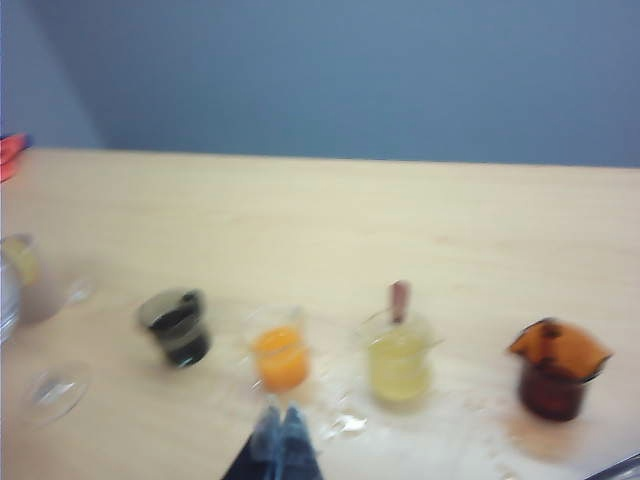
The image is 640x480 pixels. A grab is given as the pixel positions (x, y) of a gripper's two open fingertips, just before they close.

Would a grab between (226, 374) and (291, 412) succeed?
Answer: No

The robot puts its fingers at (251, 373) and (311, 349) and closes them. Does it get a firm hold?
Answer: Yes

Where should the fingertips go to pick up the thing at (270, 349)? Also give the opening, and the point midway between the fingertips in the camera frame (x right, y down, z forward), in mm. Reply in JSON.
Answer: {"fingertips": [[248, 380], [317, 352]], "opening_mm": 70, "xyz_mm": [-40, 122, 436]}

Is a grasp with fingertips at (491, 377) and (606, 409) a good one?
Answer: Yes

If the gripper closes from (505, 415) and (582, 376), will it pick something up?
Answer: No

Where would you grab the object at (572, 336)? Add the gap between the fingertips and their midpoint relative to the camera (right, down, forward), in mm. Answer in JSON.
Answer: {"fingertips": [[505, 344], [612, 407]], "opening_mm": 88, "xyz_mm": [182, 107, 363]}

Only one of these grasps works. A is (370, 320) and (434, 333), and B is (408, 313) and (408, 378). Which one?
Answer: A

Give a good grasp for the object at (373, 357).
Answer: [[367, 339], [444, 353]]

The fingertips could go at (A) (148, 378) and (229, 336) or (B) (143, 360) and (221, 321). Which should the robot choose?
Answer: B

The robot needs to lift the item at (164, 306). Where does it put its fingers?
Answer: [[140, 351], [218, 310]]

